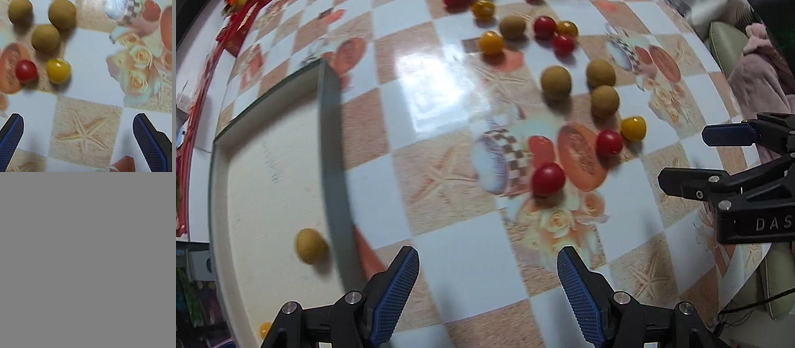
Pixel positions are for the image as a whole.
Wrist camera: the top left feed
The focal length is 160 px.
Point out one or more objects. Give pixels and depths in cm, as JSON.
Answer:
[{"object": "longan", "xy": [45, 39], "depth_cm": 13.2}, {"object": "yellow tomato", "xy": [58, 70], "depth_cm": 13.5}, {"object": "red tomato", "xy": [26, 72], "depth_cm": 13.7}]

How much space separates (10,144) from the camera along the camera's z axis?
85 mm

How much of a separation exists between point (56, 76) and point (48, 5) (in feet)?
0.260

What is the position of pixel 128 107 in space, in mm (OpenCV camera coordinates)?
(40, 20, 149)

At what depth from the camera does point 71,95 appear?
0.499ft

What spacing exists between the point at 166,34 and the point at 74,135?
0.446 ft

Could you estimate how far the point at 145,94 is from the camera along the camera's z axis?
14.8cm

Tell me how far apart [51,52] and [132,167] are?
0.143 metres

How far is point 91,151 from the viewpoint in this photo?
0.151 m

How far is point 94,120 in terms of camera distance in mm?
151

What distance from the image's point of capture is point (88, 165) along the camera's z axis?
5.96 inches

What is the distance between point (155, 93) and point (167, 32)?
6.4 centimetres

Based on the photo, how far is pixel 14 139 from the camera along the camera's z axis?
0.298ft

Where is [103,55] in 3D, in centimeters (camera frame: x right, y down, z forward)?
(1.6, -2.9, 15.0)

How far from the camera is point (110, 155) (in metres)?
0.150
